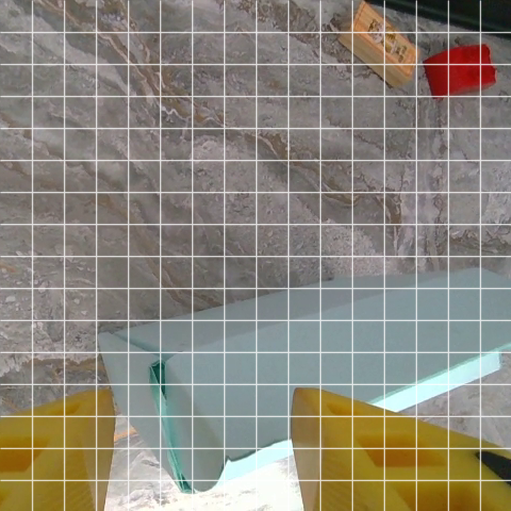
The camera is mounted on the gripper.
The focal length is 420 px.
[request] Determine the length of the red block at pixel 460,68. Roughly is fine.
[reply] 2 inches
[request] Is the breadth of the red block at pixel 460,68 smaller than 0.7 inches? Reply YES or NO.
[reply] NO
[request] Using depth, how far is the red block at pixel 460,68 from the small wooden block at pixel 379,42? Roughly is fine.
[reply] 3 inches
